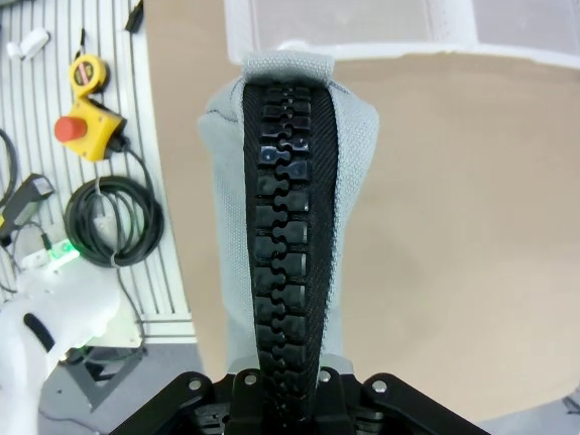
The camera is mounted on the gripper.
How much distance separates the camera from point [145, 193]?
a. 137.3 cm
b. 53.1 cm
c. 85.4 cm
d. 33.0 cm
b
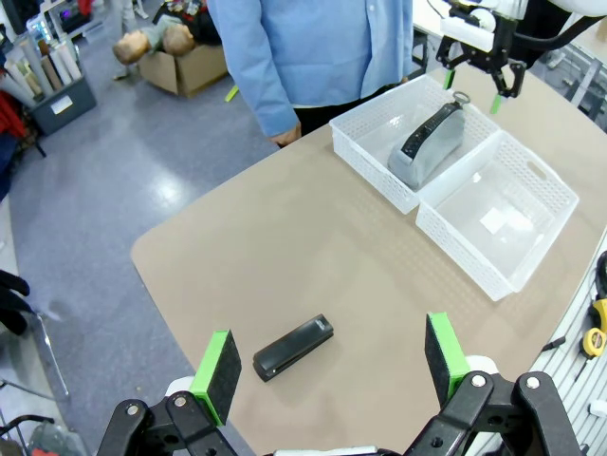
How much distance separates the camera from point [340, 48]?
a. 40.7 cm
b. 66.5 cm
b
